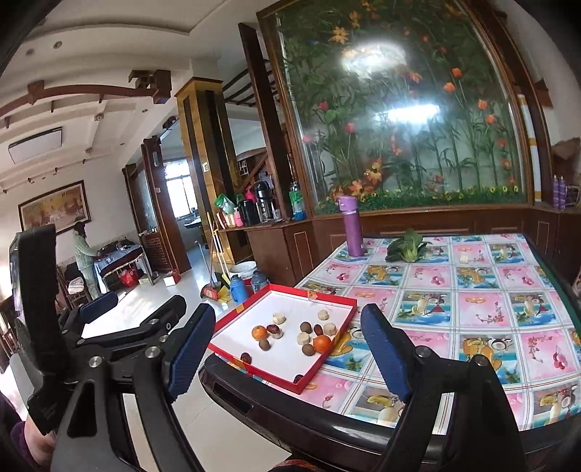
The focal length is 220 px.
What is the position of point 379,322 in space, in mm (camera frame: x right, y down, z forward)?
(46, 39, 101)

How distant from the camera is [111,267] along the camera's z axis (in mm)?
2671

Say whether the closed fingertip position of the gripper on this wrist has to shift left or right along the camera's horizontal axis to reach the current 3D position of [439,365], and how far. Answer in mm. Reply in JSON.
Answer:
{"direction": "right", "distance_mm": 61}

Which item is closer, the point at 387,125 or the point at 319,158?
the point at 387,125

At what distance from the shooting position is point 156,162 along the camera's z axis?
3189mm

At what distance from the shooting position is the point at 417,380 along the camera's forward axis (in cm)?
6.3

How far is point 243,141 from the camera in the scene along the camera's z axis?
18.000ft

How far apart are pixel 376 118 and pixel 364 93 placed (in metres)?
0.215

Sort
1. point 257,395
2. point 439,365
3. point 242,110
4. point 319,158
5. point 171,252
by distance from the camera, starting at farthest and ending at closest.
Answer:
point 242,110
point 171,252
point 319,158
point 257,395
point 439,365

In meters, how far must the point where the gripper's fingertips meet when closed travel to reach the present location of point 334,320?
0.371

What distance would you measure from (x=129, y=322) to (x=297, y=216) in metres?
2.331

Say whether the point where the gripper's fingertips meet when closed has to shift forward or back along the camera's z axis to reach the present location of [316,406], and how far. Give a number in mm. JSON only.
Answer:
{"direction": "forward", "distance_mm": 129}

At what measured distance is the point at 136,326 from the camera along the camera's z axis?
2.018 metres

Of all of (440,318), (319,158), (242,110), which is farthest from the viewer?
(242,110)

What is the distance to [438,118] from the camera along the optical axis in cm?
107.0

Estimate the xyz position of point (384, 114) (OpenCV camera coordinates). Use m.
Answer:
(0.673, -0.917, 1.267)

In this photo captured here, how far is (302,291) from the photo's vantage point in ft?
1.847

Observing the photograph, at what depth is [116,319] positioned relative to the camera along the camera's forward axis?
2221 mm

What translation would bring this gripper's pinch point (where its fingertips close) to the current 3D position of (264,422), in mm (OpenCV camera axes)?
(-37, 232, 132)

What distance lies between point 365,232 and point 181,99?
2.528 metres

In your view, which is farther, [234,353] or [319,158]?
[319,158]

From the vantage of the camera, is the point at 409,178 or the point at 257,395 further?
the point at 409,178

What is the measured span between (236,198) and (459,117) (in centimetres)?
222.4

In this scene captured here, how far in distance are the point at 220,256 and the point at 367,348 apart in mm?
2232

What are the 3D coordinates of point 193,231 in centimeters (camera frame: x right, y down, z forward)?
(-208.5, -30.3, 465.0)

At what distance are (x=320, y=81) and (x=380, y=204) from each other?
1.078 m

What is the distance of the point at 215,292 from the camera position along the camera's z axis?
2378 mm
